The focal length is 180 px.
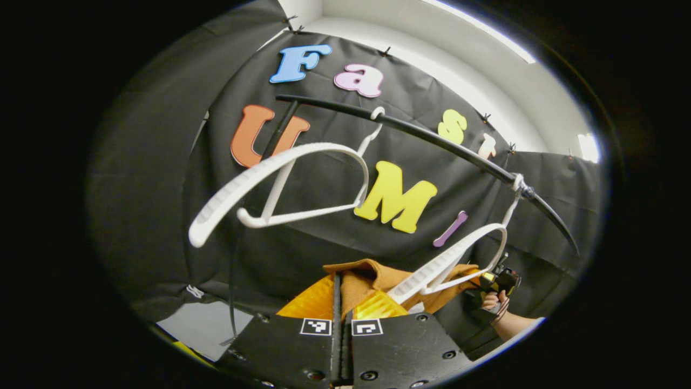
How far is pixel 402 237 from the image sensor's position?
0.700 m

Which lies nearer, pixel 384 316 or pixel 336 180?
pixel 384 316

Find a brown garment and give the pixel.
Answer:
[372, 279]

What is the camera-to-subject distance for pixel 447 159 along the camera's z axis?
674 mm

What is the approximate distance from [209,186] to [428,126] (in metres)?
0.993

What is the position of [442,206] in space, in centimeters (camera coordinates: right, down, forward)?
(45.4, 5.4, 70.8)

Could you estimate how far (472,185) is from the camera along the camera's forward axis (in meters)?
0.710

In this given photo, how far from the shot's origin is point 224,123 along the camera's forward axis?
50.0cm

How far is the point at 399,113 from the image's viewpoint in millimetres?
614

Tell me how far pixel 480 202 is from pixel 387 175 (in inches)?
24.49

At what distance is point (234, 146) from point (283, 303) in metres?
0.910

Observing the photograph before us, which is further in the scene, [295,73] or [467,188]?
[467,188]

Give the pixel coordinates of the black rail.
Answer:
(433,138)

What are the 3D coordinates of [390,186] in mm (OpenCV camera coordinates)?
(172, -45, 640)

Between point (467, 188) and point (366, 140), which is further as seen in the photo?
point (467, 188)

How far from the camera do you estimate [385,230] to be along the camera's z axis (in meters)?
0.678

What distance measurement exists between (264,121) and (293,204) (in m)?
0.378

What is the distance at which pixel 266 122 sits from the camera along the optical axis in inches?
21.31

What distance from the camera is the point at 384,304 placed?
8.2 centimetres
